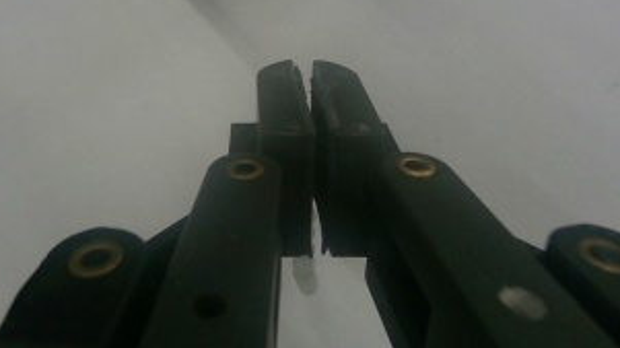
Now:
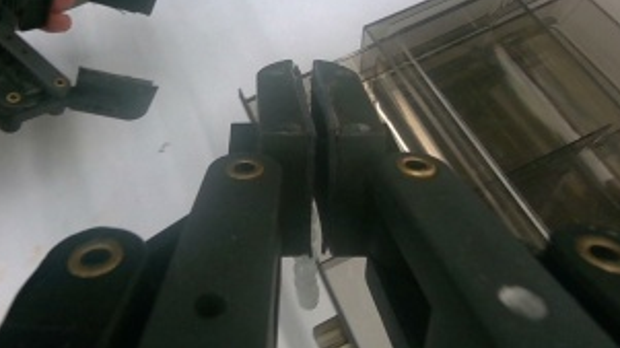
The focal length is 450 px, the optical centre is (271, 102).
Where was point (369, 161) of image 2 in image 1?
on the gripper
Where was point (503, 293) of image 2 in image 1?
on the gripper
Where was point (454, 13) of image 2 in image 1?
out of view
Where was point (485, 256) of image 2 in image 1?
on the gripper
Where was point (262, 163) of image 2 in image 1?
on the gripper
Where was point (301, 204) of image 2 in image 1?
on the gripper
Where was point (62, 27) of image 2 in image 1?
out of view
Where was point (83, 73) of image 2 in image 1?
out of view
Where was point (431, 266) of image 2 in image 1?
on the gripper
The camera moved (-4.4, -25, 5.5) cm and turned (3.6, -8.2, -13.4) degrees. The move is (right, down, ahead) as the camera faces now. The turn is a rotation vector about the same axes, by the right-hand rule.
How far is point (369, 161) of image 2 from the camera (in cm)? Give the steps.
In image 1: it moves with the camera, so can't triangulate
Depth: about 7.9 cm
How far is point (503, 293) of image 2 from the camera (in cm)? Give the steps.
In image 1: it moves with the camera, so can't triangulate
Depth: about 4.9 cm
